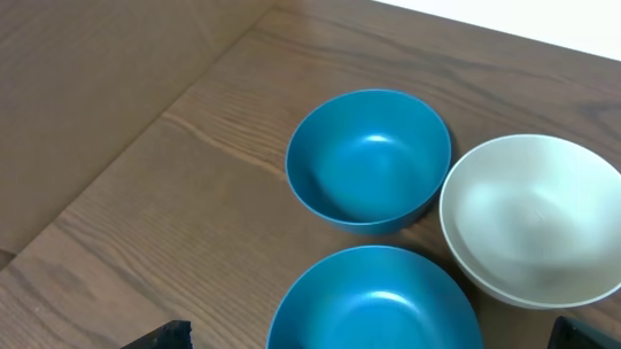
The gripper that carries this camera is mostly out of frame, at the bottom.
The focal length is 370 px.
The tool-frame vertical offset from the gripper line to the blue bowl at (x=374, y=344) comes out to 8 inches down.
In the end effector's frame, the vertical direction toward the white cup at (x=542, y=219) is down.
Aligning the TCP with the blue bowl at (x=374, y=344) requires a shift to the right.
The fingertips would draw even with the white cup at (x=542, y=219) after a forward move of 11 inches.
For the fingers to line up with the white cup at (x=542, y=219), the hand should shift 7 inches to the right.
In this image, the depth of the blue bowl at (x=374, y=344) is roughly 13 inches.
